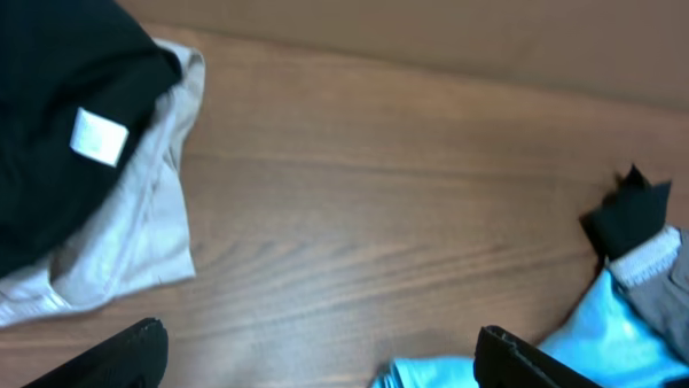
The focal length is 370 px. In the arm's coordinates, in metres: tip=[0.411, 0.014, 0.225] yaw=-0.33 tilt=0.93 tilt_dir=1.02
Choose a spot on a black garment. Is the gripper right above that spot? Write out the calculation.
Black garment: at (55, 56)
Where the gripper would land: (240, 367)
Offset right in the image ≈ -0.153 m
Offset up in the image ≈ 0.191 m
Image right, in the arm's axes = (cos(yaw), sin(yaw)) = (cos(-0.33), sin(-0.33)) = (0.946, -0.324)
Image up, in the arm's axes = (-sin(yaw), cos(yaw)) = (0.324, 0.946)
Move = offset right * image right + offset up * image up = -0.153 * (0.946, -0.324) + 0.191 * (0.324, 0.946) = (-0.083, 0.230) m
Goal = tip + move = (0.411, 0.014) + (-0.083, 0.230) = (0.328, 0.244) m
Distance to move = sqrt((-0.083)^2 + 0.230^2) = 0.245 m
Lined up (within 0.02 m)? 0.245 >= 0.02, so no
